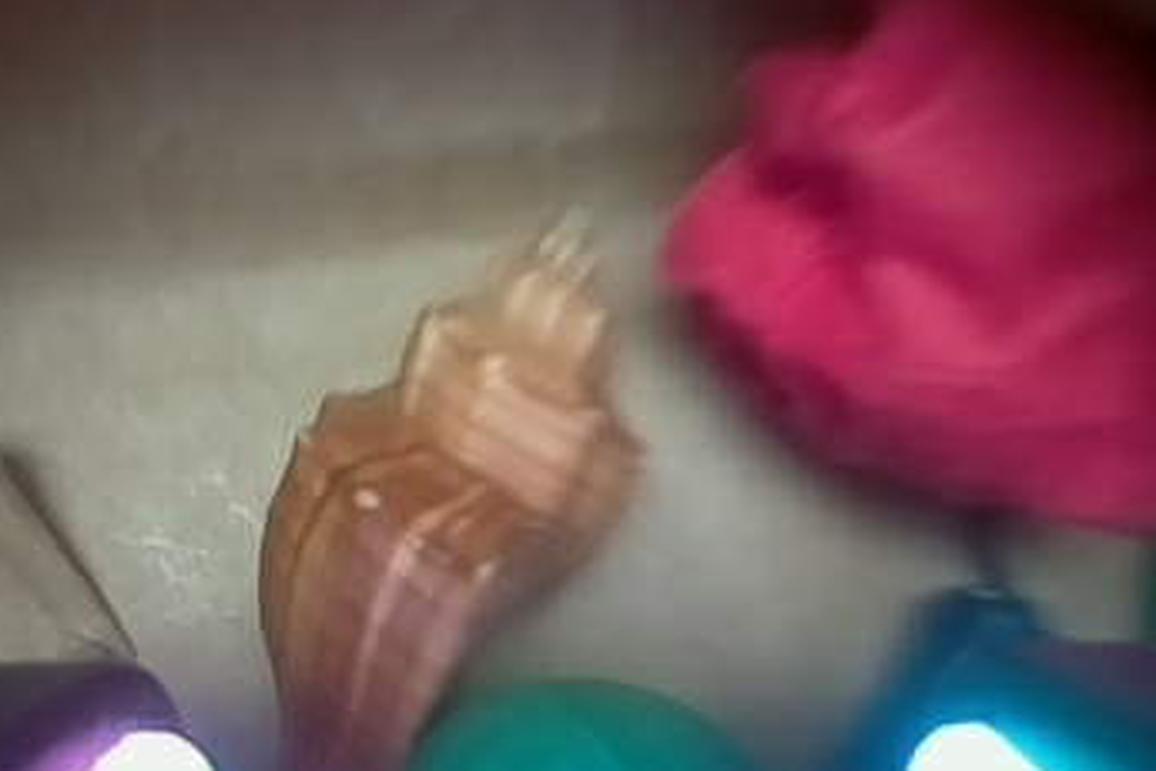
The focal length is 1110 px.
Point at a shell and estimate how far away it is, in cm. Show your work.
Pixel: (443, 494)
Edge pixels: (292, 459), (493, 620)
Apparent size = √((493 - 292)² + (620 - 459)²) = 258 px
Real size ≈ 2.5 cm
Depth = focal length × real size / apparent size = 1110 × 2.5 / 258 = 10.8 cm
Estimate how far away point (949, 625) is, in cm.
12.0
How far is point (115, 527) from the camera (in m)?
0.117
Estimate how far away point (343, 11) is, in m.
0.113
